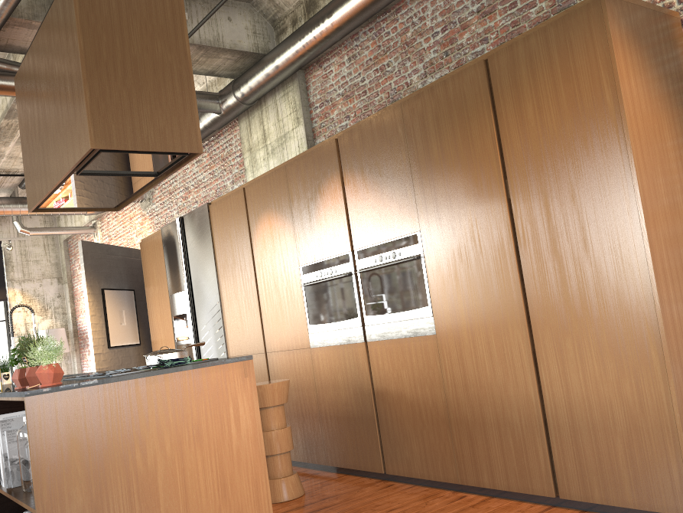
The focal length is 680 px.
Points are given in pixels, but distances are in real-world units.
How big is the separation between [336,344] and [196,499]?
2611 millimetres

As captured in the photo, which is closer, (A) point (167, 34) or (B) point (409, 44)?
(A) point (167, 34)

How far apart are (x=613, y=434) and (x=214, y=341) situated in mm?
5271

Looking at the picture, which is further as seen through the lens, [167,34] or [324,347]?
[324,347]

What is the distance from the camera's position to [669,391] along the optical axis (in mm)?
3635

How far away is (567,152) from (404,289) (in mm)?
1775

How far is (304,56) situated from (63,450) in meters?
5.00

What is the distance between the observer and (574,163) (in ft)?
13.3

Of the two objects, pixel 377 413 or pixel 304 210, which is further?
pixel 304 210

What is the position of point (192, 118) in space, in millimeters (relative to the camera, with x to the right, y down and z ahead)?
(-901, -834, 4142)

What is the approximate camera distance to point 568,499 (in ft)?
13.8

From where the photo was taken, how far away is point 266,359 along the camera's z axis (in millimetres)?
7226

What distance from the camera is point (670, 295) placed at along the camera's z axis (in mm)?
3739

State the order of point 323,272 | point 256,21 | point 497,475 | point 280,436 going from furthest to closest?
point 256,21 → point 323,272 → point 280,436 → point 497,475

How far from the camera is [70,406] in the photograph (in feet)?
11.2

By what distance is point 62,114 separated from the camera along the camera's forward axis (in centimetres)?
416

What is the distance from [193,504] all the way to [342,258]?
9.17 feet

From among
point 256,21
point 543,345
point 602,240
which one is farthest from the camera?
point 256,21

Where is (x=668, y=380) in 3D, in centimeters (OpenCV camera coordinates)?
(178, 67, 364)

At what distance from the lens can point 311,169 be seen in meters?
6.32

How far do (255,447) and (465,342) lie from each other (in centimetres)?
173

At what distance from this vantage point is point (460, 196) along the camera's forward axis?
15.8 feet

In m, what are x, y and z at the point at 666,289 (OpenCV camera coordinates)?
(1.81, 0.19, 3.73)
